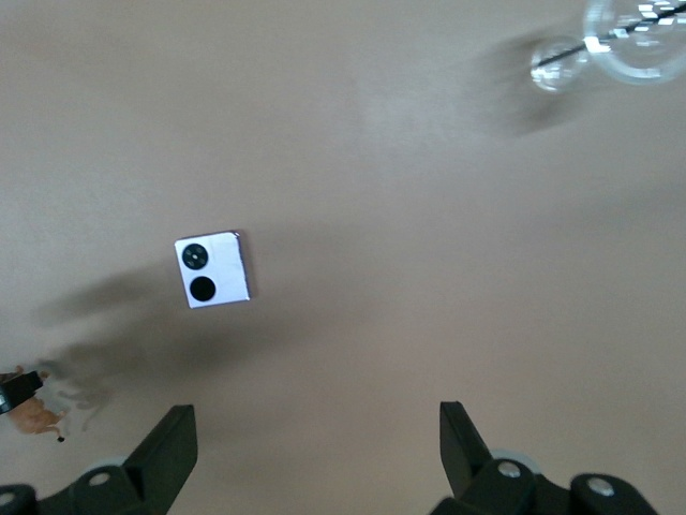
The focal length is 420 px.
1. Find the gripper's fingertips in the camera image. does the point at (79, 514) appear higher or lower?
lower
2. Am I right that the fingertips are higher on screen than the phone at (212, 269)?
no
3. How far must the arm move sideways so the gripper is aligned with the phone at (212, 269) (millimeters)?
141 mm to the left
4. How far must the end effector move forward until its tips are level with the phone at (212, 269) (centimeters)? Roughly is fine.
32 cm
